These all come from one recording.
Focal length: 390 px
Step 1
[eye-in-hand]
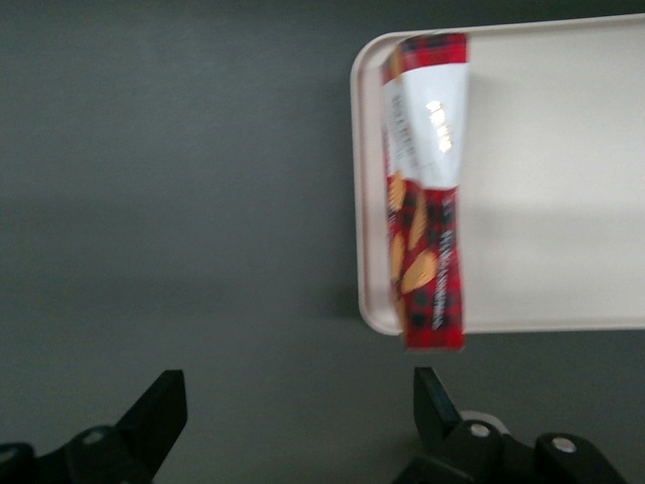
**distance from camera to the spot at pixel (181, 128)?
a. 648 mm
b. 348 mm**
b.

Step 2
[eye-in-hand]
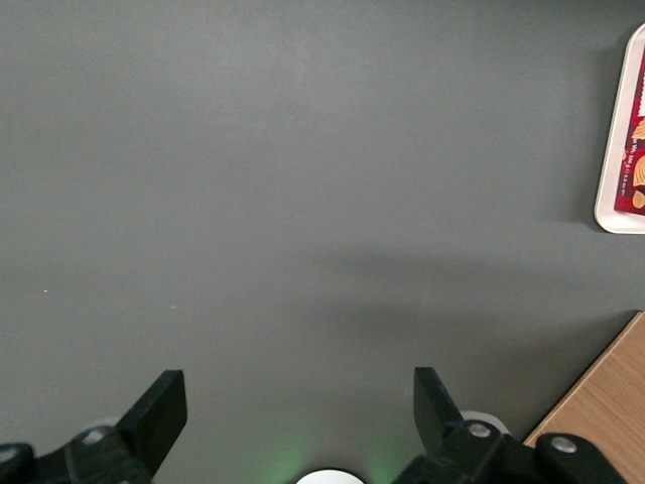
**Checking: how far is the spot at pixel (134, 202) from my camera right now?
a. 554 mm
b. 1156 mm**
a.

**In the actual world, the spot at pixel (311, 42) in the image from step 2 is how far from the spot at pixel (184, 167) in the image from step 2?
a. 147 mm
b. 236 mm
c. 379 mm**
b.

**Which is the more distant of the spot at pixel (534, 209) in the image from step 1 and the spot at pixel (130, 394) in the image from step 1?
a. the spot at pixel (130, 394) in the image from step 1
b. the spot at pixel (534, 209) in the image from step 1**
a.

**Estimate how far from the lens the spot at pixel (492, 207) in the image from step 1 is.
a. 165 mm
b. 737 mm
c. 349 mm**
c.

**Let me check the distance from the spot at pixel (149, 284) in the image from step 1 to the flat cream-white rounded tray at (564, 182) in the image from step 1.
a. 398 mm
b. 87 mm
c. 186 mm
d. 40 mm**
a.

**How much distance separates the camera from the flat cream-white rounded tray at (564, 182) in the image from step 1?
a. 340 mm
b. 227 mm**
a.

